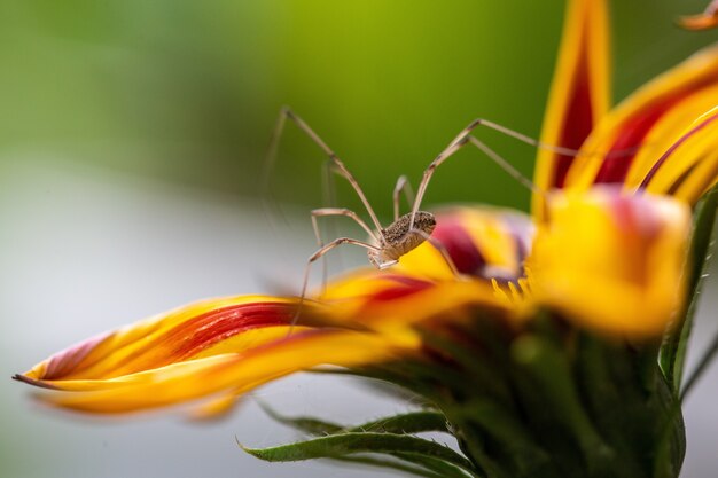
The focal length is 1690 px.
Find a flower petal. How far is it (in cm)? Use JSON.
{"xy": [223, 374], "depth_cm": 14.2}
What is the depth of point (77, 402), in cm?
13.8
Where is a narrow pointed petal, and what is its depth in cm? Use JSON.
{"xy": [202, 354], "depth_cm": 15.7}
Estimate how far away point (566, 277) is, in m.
0.128
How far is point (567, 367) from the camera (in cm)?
14.9
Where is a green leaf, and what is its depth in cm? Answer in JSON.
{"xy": [371, 426], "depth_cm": 16.2}
